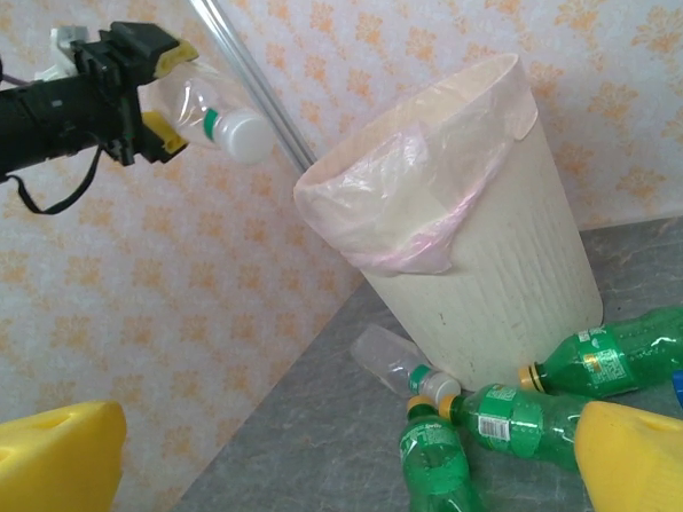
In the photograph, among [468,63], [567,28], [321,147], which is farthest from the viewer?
[321,147]

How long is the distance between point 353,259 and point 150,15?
0.639m

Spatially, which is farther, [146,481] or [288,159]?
[288,159]

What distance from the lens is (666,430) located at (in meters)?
0.076

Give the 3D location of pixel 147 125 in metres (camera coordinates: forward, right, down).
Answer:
(0.408, -0.176, -0.119)

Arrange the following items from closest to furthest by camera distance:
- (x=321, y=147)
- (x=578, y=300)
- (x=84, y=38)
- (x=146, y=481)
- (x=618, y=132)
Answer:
1. (x=84, y=38)
2. (x=578, y=300)
3. (x=618, y=132)
4. (x=146, y=481)
5. (x=321, y=147)

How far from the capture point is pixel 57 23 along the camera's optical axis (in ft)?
2.263

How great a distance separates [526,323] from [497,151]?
17.6 cm

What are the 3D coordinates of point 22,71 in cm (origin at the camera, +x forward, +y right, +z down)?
(65.3, -46.3, -26.8)

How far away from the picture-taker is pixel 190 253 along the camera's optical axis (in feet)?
2.623

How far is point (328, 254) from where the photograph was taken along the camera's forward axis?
3.272 ft

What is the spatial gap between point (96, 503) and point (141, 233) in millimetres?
727

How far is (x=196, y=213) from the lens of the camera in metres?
0.814

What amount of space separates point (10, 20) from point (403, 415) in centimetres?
77.8

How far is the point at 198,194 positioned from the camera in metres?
0.822

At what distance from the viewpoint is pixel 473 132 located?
355 mm

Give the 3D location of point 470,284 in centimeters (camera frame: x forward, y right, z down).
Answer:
(41.7, 12.1, 2.7)

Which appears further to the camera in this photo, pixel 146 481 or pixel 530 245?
pixel 146 481

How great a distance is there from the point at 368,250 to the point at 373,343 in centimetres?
20.5

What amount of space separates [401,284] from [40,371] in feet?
1.771

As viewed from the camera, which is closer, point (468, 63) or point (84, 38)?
point (84, 38)

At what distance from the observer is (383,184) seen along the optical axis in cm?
36.4

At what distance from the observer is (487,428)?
0.400 m
